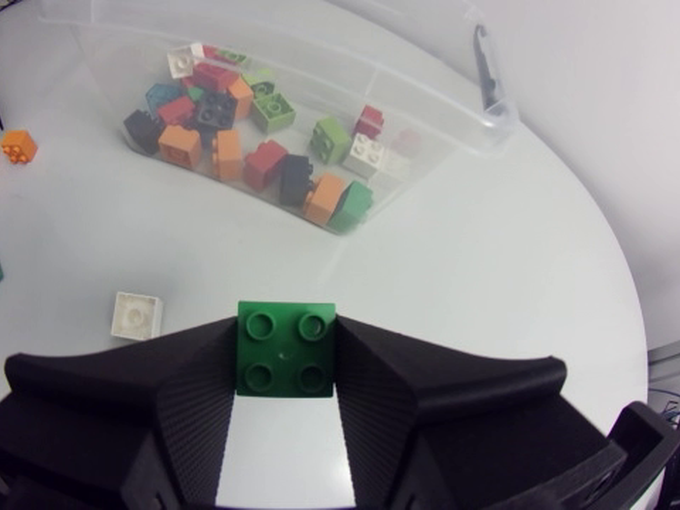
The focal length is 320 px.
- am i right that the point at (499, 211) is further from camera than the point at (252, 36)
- Yes.
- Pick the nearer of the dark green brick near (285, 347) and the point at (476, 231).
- The nearer one is the dark green brick near (285, 347).
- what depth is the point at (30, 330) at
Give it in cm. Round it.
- Roughly 16 centimeters.
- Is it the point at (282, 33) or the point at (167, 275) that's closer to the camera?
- The point at (282, 33) is in front.
